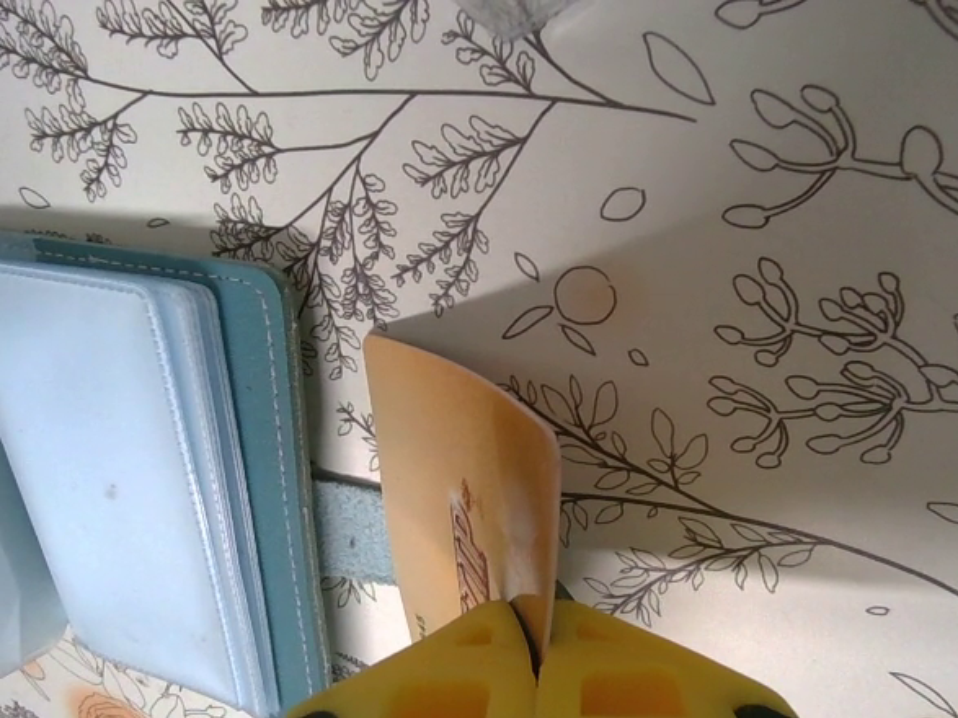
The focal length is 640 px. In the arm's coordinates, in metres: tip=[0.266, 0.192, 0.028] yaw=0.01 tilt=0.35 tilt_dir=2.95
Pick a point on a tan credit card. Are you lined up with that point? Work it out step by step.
Tan credit card: pixel (465, 474)
Where the gripper would land: (571, 557)
Error right in the image ≈ -0.015 m
Error up in the image ≈ 0.019 m
Image right, in the arm's axes = (cos(yaw), sin(yaw)) = (cos(0.01), sin(0.01)) = (1.000, 0.010)
Image up, in the arm's axes = (-sin(yaw), cos(yaw)) = (-0.010, 1.000)
Move = error right × image right + error up × image up = -0.015 × (1.000, 0.010) + 0.019 × (-0.010, 1.000) = (-0.015, 0.019) m
Target = tip + move = (0.266, 0.192) + (-0.015, 0.019) = (0.251, 0.211) m
Length of the move = √((-0.015)² + 0.019²) = 0.024 m
Lined up (within 0.02 m)? 0.024 ≥ 0.02, so no
